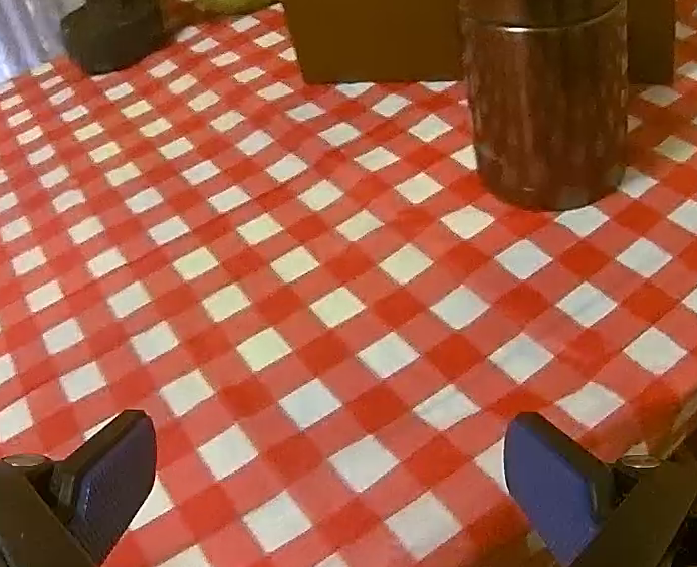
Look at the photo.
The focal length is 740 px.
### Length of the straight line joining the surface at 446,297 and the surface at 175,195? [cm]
Estimated: 25.9 cm.

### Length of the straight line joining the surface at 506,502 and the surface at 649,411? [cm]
Estimated: 9.3 cm.

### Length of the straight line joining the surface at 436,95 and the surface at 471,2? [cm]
Estimated: 20.7 cm.

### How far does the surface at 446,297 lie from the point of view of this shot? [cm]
Looks like 46.7 cm.

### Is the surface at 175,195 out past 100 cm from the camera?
no

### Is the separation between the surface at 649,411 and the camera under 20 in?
yes

